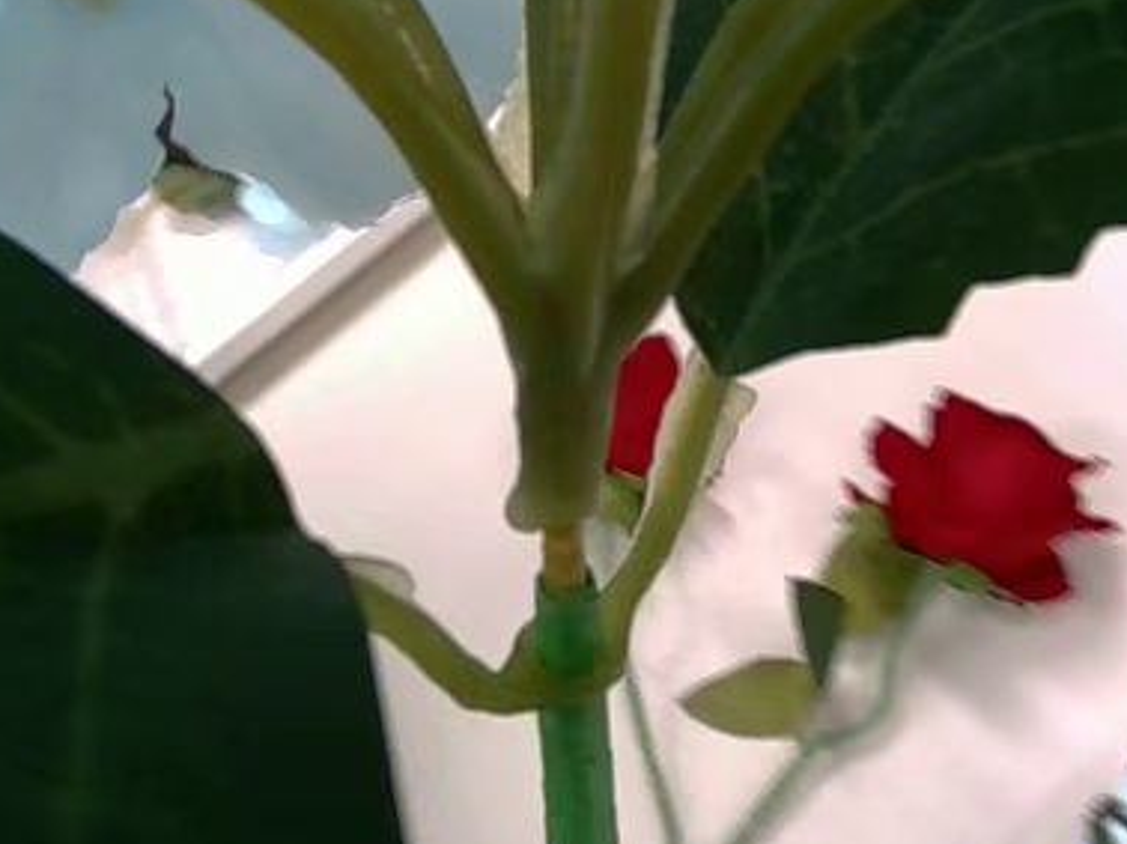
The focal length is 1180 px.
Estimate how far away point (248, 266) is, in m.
0.814
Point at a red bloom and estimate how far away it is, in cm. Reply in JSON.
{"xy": [639, 401], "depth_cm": 52.4}
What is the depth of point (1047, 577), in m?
0.432
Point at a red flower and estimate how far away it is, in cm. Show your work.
Pixel: (1003, 499)
Edges: (872, 443), (1070, 532)
Size in pixels = sqrt((1070 - 872)**2 + (532 - 443)**2) = 217 px
Real size ~ 7.5 cm
Depth = focal length * real size / size in pixels = 1180 * 7.5 / 217 = 40.8 cm
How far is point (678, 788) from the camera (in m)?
0.465
